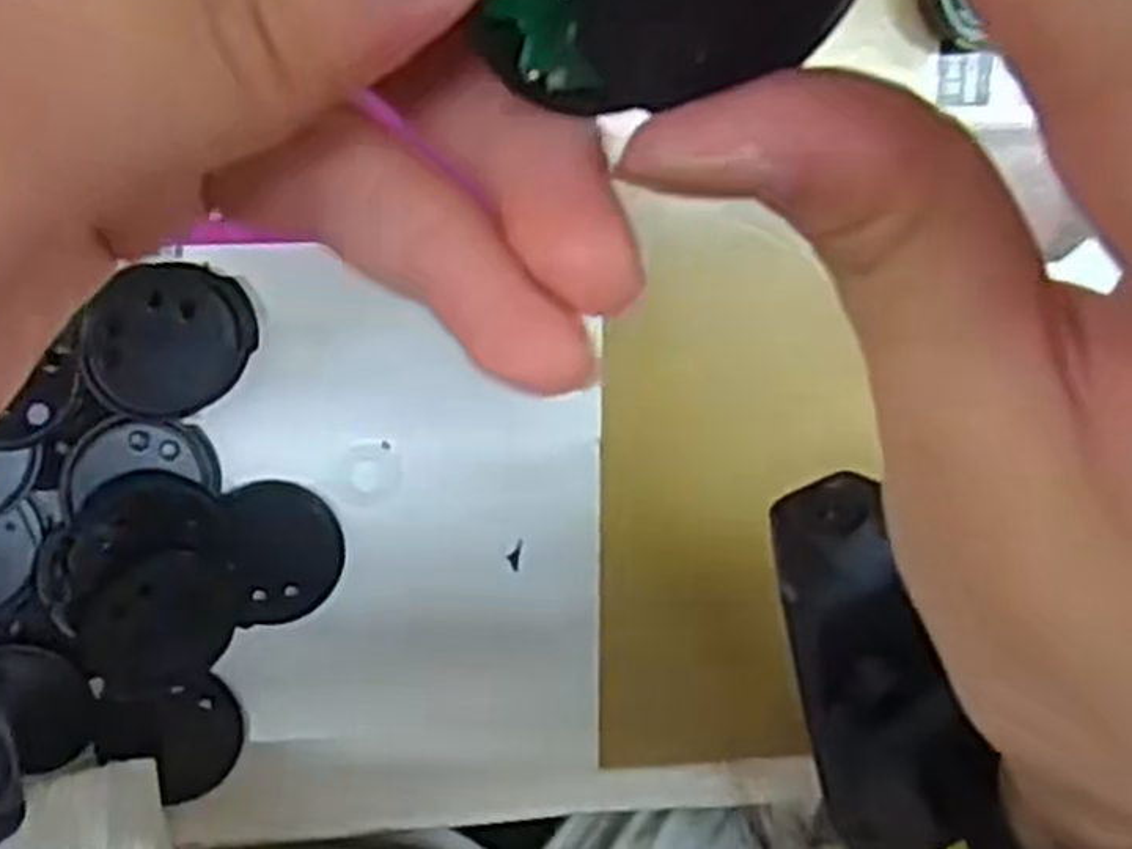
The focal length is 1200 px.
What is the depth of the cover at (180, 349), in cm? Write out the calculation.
Opposite edges: (79, 340), (258, 340)
Actual span ≈ 3.5 cm
Span in pixels = 258 - 79 = 179 px
Depth = focal length * actual span / span in pixels = 1200 * 3.5 / 179 = 23.5 cm
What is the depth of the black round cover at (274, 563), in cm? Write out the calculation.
Opposite edges: (282, 480), (282, 624)
Actual span ≈ 2.9 cm
Span in pixels = 624 - 480 = 144 px
Depth = focal length * actual span / span in pixels = 1200 * 2.9 / 144 = 24.2 cm
